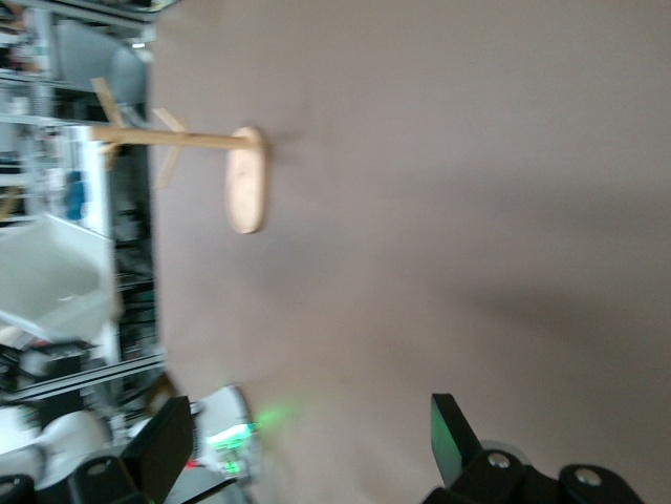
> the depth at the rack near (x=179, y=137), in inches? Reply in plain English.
The rack near (x=179, y=137) lies at roughly 28.7 in from the camera.
